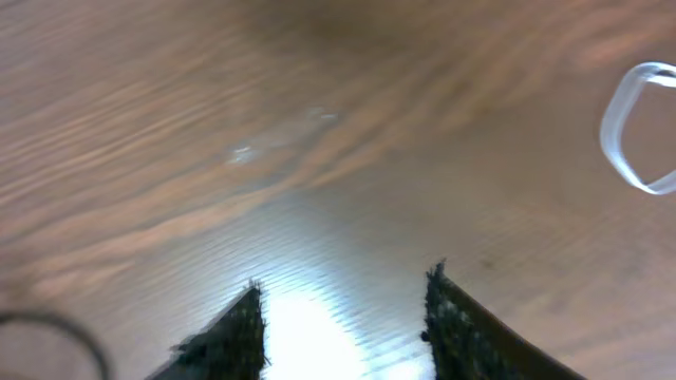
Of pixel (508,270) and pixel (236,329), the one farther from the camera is pixel (508,270).
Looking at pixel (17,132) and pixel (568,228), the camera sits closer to pixel (17,132).
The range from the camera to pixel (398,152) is 26.3 centimetres.
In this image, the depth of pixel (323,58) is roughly 25.1 centimetres.
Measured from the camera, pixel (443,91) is 26.0 centimetres away.
